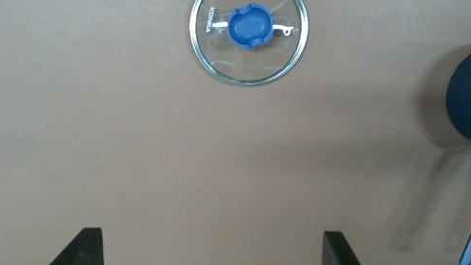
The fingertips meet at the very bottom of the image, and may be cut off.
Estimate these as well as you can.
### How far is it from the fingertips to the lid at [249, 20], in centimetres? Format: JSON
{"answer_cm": 39.1}

